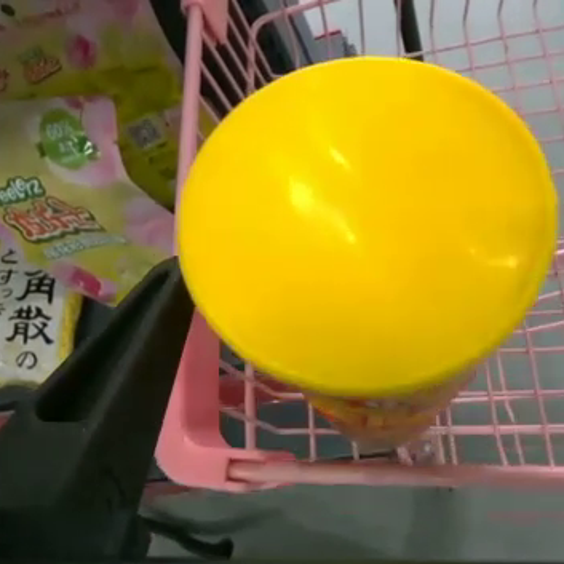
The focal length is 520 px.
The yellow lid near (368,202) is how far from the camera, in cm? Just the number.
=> 8.7
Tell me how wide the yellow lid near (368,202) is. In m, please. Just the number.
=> 0.065
